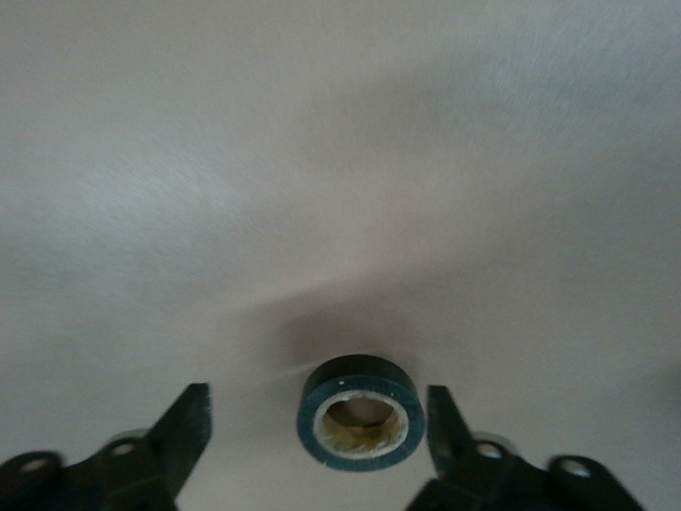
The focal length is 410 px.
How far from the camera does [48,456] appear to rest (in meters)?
0.104

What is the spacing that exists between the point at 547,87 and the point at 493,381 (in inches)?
4.81

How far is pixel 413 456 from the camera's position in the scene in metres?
0.192

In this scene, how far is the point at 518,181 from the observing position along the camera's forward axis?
16.1 cm

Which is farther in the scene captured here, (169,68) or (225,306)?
(225,306)

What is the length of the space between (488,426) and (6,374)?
22.1cm

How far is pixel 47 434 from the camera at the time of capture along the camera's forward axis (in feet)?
0.636

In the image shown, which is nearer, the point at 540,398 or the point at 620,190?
the point at 620,190

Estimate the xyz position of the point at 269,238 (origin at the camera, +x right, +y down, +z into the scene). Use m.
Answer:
(-0.030, -0.009, 0.169)

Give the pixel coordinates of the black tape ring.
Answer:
[362,375]

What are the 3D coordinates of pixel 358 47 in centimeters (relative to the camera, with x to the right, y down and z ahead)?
(0.5, -7.8, 15.1)

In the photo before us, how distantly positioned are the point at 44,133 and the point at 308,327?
130mm

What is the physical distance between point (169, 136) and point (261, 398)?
0.387ft

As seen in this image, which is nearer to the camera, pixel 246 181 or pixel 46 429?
pixel 246 181

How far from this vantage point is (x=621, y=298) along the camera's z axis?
0.563 ft

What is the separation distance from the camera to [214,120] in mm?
158

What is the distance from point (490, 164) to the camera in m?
0.160

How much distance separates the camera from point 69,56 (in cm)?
15.4
